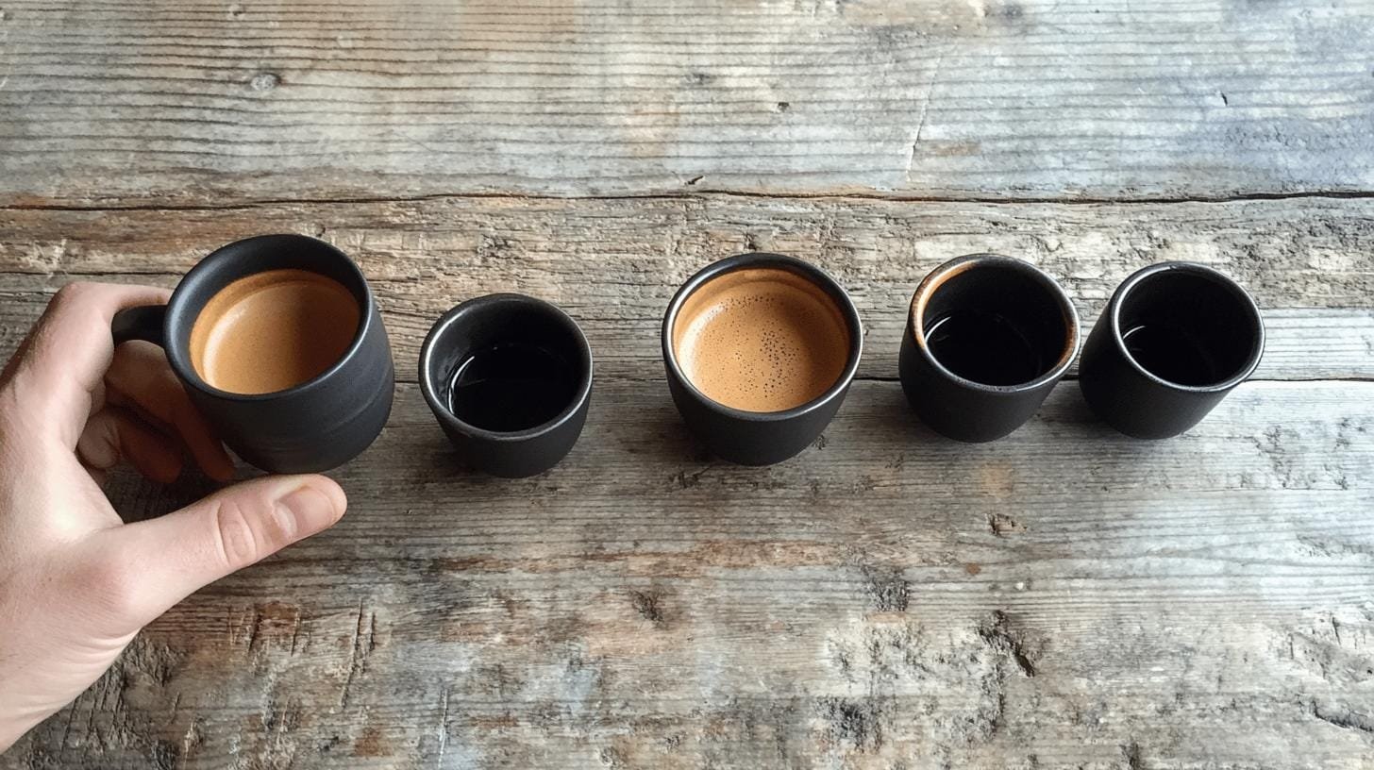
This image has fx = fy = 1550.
Edge to edge, the matte black cup near x=292, y=411 spans 6.3 centimeters.
The distance from the camera to the matte black cup near x=292, y=411 is 43.2 centimeters.
